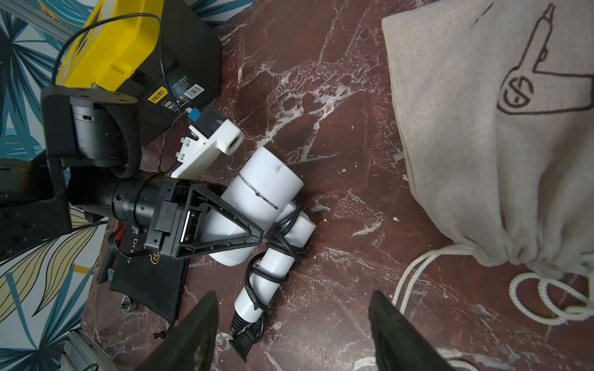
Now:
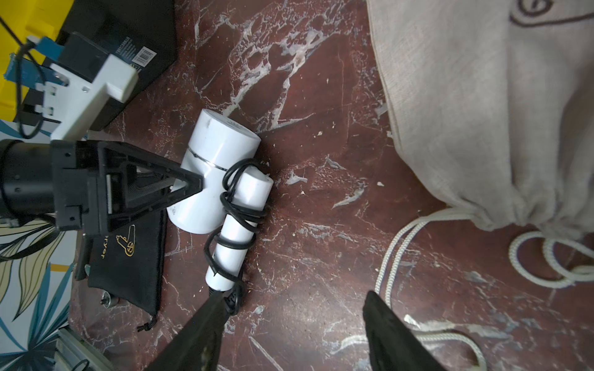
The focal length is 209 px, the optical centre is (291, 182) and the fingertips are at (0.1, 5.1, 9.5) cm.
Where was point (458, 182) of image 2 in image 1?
[462, 224]
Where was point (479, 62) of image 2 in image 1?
[475, 138]
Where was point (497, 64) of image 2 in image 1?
[488, 140]
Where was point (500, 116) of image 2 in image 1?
[491, 178]
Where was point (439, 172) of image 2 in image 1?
[446, 214]
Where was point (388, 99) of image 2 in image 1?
[405, 150]
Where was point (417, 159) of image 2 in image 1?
[428, 202]
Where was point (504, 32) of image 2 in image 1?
[493, 119]
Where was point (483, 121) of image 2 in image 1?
[479, 179]
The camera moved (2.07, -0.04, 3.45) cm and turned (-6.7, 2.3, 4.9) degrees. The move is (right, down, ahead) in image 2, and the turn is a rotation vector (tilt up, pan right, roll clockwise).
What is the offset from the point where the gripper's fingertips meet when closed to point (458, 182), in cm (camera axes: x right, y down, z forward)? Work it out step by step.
Match in image 1: (462, 224)
Lens distortion: small, but non-square pixels can throw off triangulation
Depth by eye ≈ 10.5 cm
Right of the camera = (x - centre x) · depth / focal length = (458 - 291) · 10.5 / 209 = 8.4 cm
Down from the camera = (y - centre y) · depth / focal length = (182 - 182) · 10.5 / 209 = 0.0 cm
Offset = (right, down, depth) - fingertips = (8.4, 0.0, 10.5) - (0.1, 5.1, 9.5) = (8.3, -5.1, 1.0) cm
If I closed now, would that point be between the fingertips? no
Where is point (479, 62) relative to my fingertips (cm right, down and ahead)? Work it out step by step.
Match in image 1: (475, 138)
Lens distortion: small, but non-square pixels can throw off triangulation
Depth by eye ≈ 8.9 cm
Right of the camera ≈ 8.1 cm
Down from the camera ≈ -4.8 cm
Offset = (right, down, depth) - fingertips = (8.1, -4.8, 8.9) - (0.1, 5.1, 9.5) = (8.0, -9.9, -0.6) cm
If I closed now, would that point be between the fingertips? no
